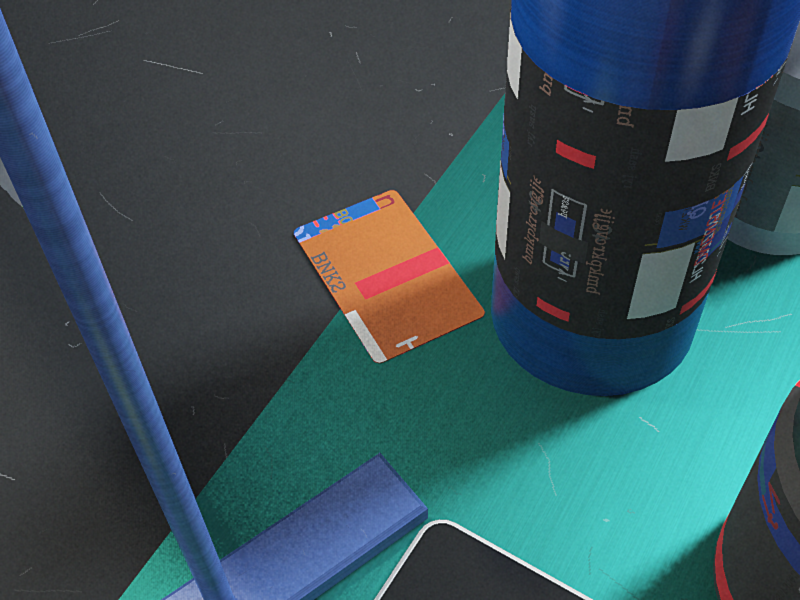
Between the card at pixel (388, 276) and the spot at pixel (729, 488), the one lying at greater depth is the card at pixel (388, 276).
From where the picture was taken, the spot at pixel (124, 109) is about 544 millimeters away.
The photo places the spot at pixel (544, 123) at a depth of 331 millimeters.
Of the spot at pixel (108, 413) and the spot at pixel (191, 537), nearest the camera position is the spot at pixel (191, 537).
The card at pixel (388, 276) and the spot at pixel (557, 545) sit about 144 millimeters from each other.
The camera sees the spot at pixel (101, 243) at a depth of 488 millimeters.
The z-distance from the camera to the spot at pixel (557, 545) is 389 millimeters.
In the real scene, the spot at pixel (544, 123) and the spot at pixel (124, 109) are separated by 287 millimeters, point to point.
